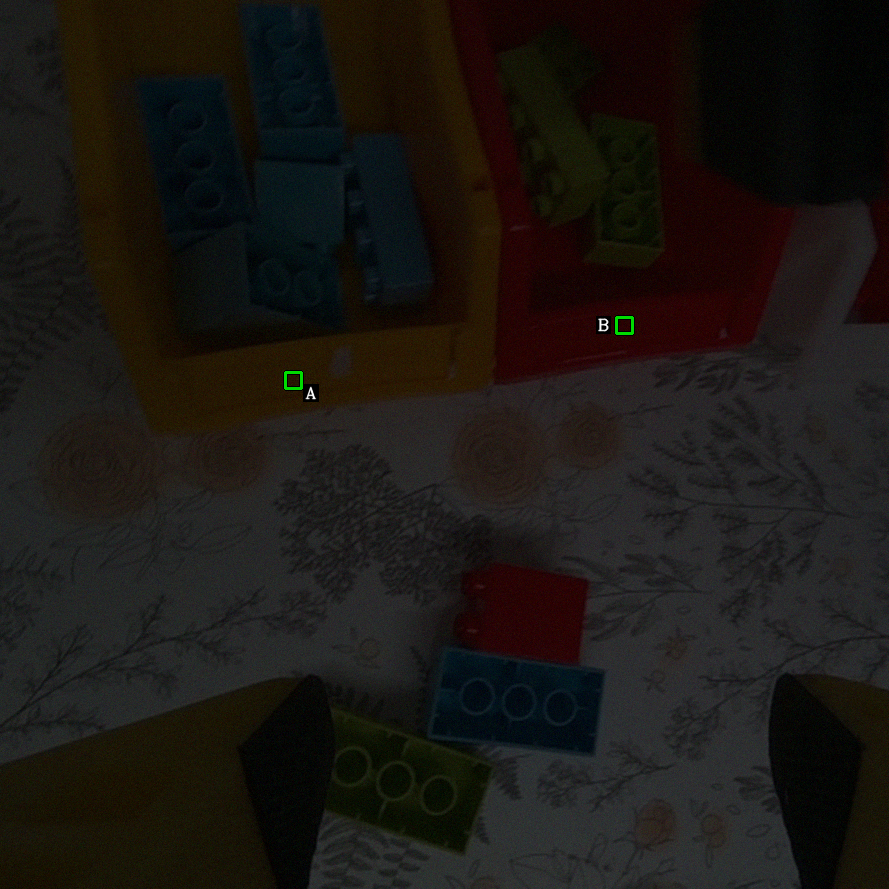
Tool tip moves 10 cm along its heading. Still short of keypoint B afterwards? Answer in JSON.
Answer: {"answer": true}
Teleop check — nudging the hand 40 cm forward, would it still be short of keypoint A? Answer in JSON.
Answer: {"answer": false}
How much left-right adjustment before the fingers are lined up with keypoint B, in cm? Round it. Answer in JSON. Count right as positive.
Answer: {"right_cm": 3}
